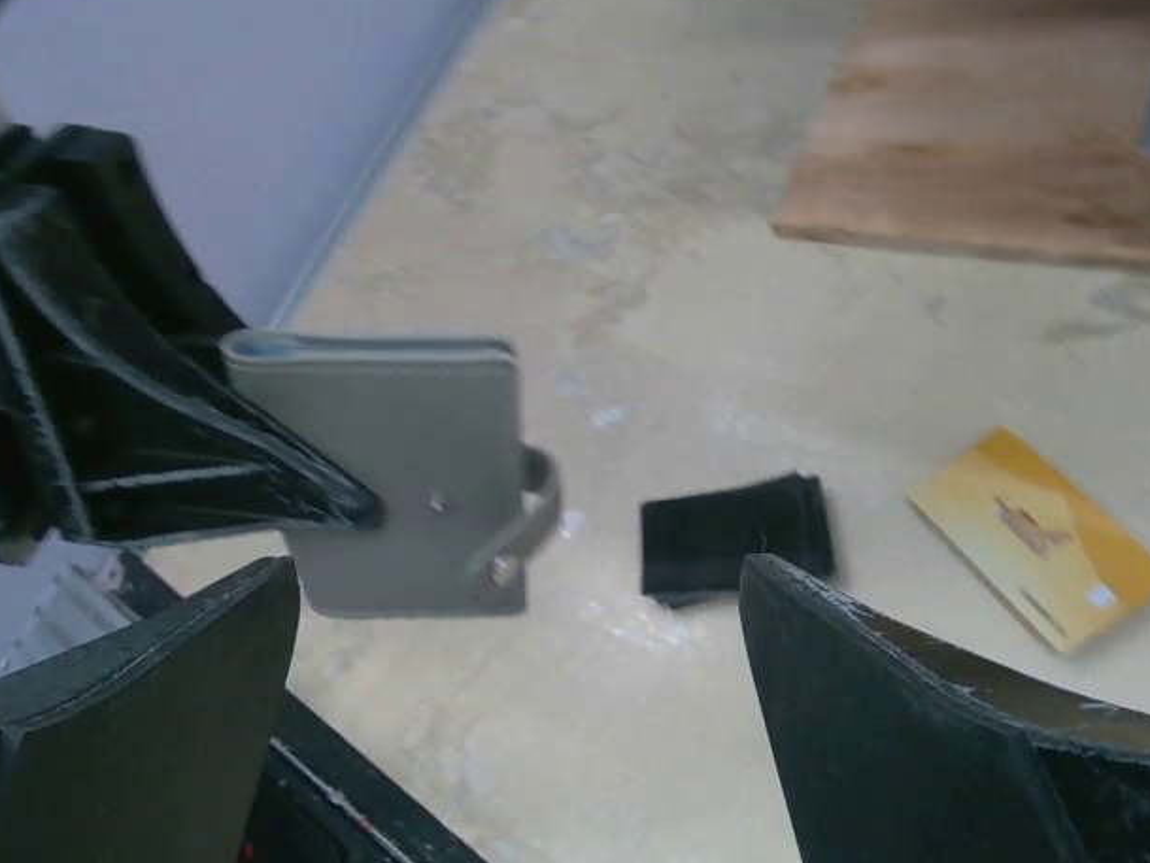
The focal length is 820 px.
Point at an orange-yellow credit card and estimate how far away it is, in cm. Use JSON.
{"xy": [1073, 575], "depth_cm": 34.3}
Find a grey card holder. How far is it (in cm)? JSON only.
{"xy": [401, 405], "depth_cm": 21.5}
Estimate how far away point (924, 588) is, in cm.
38.2
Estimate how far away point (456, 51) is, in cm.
75.0
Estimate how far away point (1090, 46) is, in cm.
43.9
